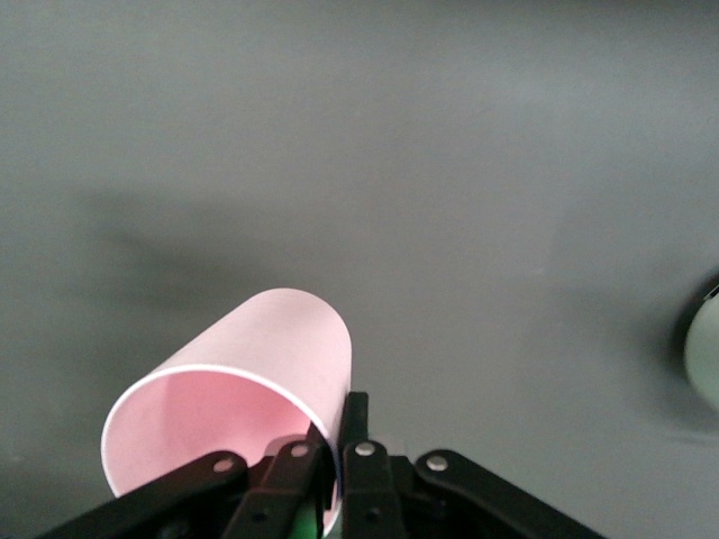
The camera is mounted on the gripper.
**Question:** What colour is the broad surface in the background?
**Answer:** The surface is grey.

**Question:** i need the depth for the spot at pixel 519,115
**Answer:** 50.4 cm

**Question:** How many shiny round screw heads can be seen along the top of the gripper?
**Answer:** Four screw heads

**Question:** camera to the spot at pixel 358,27 distance pls
**Answer:** 48.0 cm

**Question:** In this picture, how far from the camera is the spot at pixel 179,457?
**Answer:** 19.1 cm

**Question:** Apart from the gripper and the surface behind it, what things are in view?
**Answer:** There is a pink cup, and a pale rounded object partly in view at the right edge.

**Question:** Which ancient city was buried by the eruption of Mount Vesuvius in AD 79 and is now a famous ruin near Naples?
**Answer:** Pompeii

**Question:** Need depth of the cup seen at 270,370 from the camera.
**Answer:** 14.5 cm

